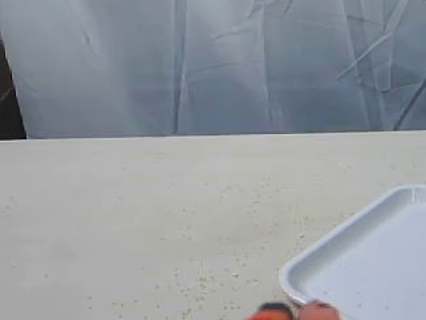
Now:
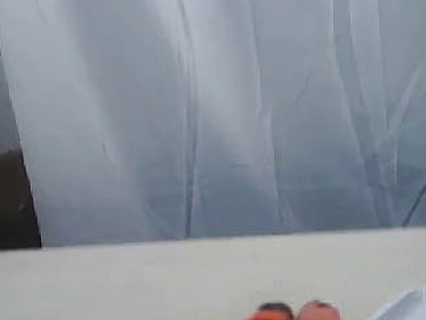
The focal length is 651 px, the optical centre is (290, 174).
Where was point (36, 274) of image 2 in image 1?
[20, 163]
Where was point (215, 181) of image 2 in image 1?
[204, 79]
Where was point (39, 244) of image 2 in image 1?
[22, 136]
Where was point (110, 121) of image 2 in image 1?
[95, 11]
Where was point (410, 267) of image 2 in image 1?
[400, 168]
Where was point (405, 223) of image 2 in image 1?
[397, 127]
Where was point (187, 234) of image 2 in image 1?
[175, 130]
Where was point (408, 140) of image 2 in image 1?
[404, 42]
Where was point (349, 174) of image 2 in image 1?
[342, 77]
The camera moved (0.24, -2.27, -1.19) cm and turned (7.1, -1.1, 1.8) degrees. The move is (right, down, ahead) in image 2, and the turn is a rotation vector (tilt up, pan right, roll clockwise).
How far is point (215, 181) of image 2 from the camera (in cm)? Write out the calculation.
Same point in image 1: (204, 79)
Lens distortion: small
Without the rotation = (204, 79) rotated by (-7.1, 1.1, -1.8) degrees = (216, 163)
Disparity in y = 163 - 181 = -18 px
Pixels from centre = 163 - 174 = -11 px
Depth = (focal length · move down - pixels from centre · move ahead) / disparity = (651 · (-2.27) - (-11) · (-1.19)) / (-18) = (-1477.77 - 13.09) / (-18) = -1490.86 / (-18) = 82.8 cm
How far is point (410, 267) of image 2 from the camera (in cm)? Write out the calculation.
Same point in image 1: (400, 168)
Lens distortion: small
Without the rotation = (400, 168) rotated by (-7.1, 1.1, -1.8) degrees = (415, 245)
Disparity in y = 245 - 267 = -22 px
Pixels from centre = 245 - 174 = 71 px
Depth = (focal length · move down - pixels from centre · move ahead) / disparity = (651 · (-2.27) - 71 · (-1.19)) / (-22) = (-1477.77 - (-84.49)) / (-22) = -1393.28 / (-22) = 63.3 cm
